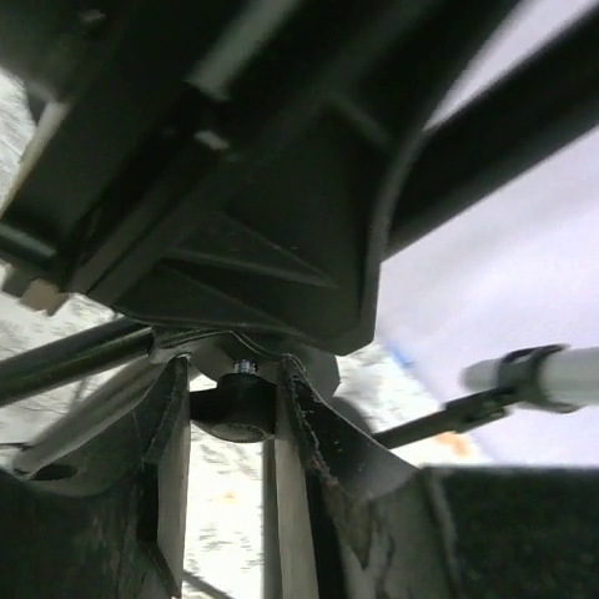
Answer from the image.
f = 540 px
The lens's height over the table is 34.6 centimetres.
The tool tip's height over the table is 23.4 centimetres.
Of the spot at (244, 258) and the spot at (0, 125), the spot at (0, 125) is lower.
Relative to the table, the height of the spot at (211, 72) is 31.1 centimetres.
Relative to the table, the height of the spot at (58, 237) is 27.3 centimetres.
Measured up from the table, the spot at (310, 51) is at 32.0 centimetres.
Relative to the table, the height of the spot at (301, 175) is 30.1 centimetres.
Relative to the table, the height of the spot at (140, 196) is 28.9 centimetres.
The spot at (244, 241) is 28.3 centimetres above the table.
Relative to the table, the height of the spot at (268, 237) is 28.6 centimetres.
